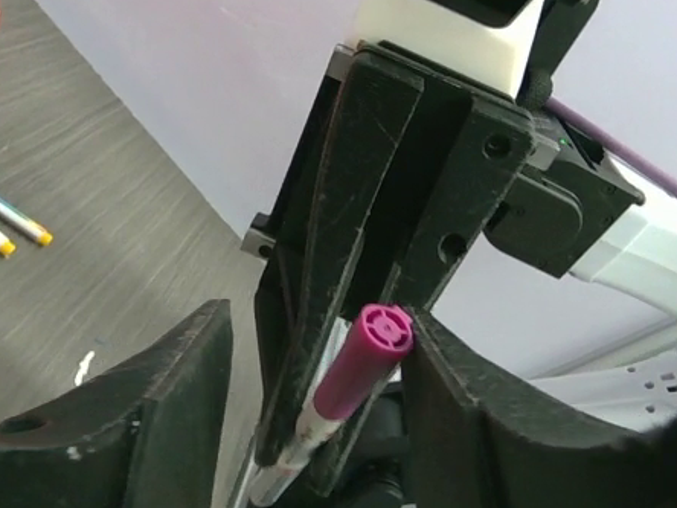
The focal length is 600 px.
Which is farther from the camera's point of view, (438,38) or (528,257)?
(528,257)

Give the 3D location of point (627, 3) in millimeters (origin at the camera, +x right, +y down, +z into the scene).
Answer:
(266, -231, 550)

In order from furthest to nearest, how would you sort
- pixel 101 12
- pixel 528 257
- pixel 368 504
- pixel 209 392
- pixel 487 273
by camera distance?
pixel 487 273 > pixel 101 12 > pixel 368 504 > pixel 528 257 > pixel 209 392

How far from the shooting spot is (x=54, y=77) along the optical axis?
0.538m

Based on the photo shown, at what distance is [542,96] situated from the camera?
0.259 metres

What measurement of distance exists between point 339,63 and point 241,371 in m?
0.407

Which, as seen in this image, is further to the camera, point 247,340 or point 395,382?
point 247,340

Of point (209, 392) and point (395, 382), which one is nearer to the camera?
point (209, 392)

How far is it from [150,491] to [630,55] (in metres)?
0.619

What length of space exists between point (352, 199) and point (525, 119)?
0.058m

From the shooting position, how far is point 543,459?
0.056 metres

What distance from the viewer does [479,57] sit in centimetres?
18.6

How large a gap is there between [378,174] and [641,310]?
0.651 meters

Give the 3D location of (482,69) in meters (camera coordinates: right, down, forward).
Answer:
(0.045, -0.058, 0.187)

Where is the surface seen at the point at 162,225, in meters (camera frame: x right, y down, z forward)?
(-0.167, -0.028, 0.562)

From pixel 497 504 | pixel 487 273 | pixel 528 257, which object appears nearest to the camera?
pixel 497 504

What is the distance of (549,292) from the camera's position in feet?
2.366

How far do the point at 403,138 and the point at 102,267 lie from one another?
354 mm

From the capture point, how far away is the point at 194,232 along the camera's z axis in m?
0.599

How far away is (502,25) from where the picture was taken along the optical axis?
182 millimetres

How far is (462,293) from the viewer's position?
0.737m

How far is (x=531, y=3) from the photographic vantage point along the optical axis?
0.184 meters
